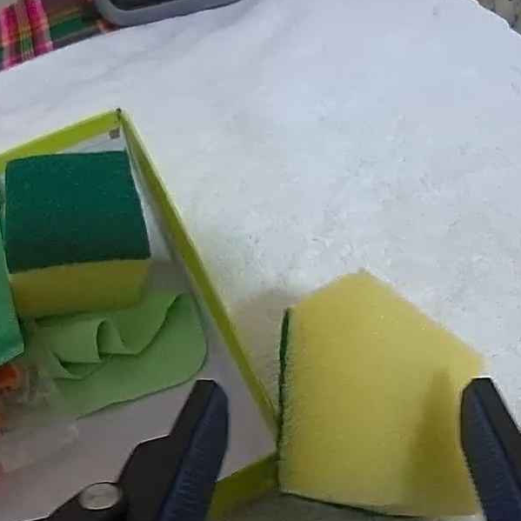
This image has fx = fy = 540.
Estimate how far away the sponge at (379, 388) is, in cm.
12.3
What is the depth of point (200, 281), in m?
0.15
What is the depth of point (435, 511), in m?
0.12
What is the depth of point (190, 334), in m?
0.17
